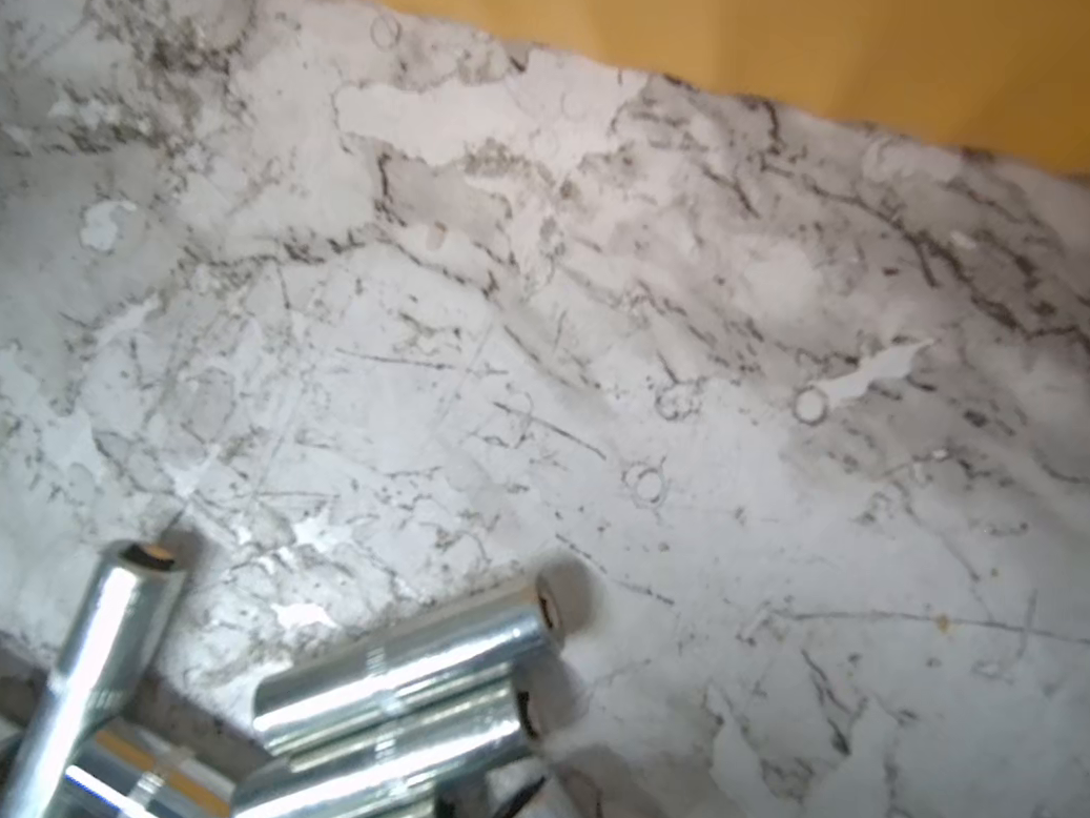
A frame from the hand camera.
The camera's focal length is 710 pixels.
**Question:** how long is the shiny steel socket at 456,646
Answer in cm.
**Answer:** 4.9

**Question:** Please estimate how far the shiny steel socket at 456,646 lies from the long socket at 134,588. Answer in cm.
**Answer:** 5.1

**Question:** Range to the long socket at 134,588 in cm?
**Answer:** 10.9

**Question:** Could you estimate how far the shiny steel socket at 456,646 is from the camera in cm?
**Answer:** 10.4

